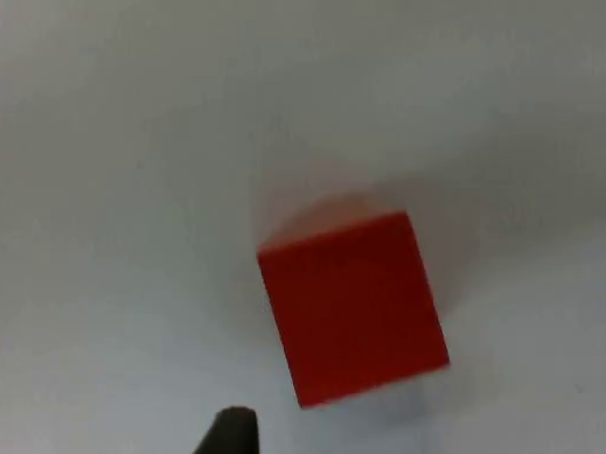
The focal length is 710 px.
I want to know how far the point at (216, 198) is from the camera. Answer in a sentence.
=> It's about 256 mm away.
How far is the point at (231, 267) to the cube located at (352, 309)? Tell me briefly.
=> Best guess: 66 mm.
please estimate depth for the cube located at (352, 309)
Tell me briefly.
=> Maybe 203 mm.
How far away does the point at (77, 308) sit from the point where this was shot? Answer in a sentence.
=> The camera is 251 mm from the point at (77, 308).
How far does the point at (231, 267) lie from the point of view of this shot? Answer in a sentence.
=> It's roughly 255 mm from the lens.
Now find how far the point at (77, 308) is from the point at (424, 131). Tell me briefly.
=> ~140 mm
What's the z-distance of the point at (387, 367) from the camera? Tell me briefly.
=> About 205 mm.
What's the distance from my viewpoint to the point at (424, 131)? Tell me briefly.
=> Somewhere near 261 mm.
